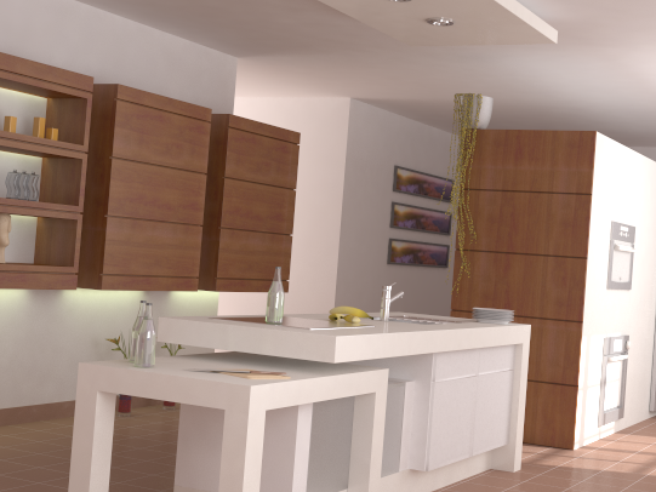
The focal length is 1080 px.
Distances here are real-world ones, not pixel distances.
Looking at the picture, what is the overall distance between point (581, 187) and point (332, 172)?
10.8 feet

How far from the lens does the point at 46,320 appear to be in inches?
257

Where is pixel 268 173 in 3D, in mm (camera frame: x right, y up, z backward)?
(-419, 517, -7777)

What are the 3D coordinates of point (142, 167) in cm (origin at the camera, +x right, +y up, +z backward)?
(-111, 47, -661)

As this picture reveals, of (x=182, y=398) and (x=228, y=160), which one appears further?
(x=228, y=160)

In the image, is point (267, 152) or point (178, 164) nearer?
point (178, 164)

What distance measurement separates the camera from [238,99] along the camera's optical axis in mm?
10065

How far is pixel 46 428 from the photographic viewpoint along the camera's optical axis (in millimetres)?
6300

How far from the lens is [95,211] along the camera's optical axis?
6428 mm

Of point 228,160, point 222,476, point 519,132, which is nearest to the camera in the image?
point 222,476

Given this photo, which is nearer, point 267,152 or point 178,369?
point 178,369

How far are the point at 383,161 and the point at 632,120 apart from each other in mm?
2323

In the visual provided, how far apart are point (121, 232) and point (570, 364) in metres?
2.84

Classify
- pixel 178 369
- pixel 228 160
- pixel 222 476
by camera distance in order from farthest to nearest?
pixel 228 160
pixel 178 369
pixel 222 476

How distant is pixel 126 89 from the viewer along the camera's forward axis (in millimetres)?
6452

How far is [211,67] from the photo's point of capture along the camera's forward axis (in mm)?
7741

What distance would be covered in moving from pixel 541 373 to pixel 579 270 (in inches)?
27.4

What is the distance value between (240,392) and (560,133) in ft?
12.3

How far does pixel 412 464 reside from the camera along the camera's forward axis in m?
4.90

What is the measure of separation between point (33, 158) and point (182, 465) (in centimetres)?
263

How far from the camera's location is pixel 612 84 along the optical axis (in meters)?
7.65

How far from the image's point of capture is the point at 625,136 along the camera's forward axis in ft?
34.1

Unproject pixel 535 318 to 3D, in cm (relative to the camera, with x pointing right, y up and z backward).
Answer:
(132, -46, -676)
